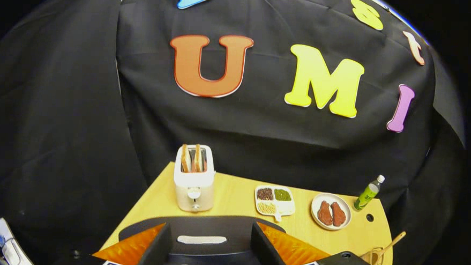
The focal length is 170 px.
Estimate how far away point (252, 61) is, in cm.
53.7
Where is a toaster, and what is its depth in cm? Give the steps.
Location: (195, 186)
Edges: (173, 178), (214, 178)
Span in pixels = 214 - 173 = 41 px
Actual span ~ 11.1 cm
Depth = focal length * actual span / span in pixels = 170 * 11.1 / 41 = 46.0 cm
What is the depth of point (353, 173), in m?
0.666
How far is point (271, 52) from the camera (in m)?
0.502
